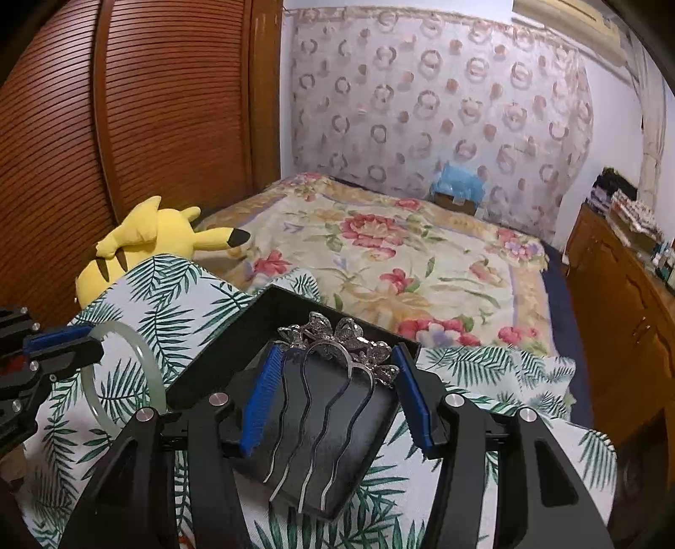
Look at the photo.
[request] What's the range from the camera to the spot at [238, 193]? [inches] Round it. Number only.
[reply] 46
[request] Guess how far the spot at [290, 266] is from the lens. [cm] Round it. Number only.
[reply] 76
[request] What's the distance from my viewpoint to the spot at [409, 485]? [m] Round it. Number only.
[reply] 0.14
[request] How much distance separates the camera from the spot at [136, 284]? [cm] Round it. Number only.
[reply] 29
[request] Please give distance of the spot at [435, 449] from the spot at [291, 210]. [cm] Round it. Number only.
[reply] 109
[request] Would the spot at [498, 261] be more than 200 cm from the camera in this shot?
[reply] No.
